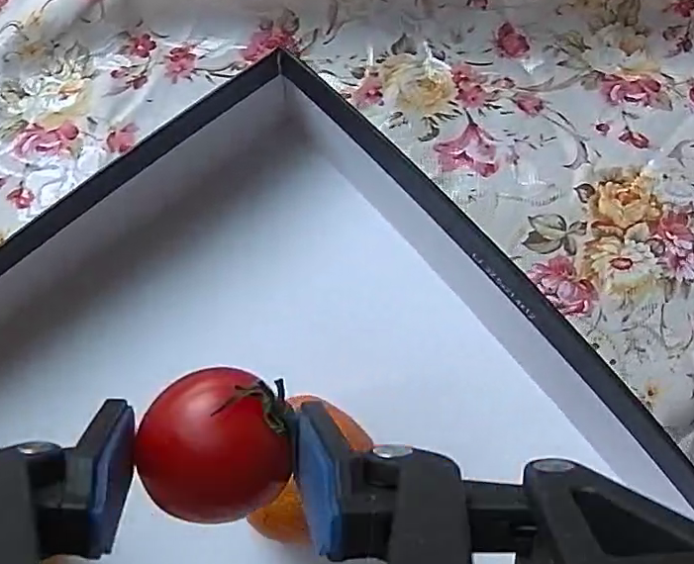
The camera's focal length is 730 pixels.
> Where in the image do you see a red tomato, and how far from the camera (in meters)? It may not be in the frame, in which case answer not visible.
(x=212, y=443), 0.12m
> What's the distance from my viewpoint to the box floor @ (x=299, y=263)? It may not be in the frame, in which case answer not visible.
Close to 0.25m.
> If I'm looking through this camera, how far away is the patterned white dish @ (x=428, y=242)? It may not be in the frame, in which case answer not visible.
not visible
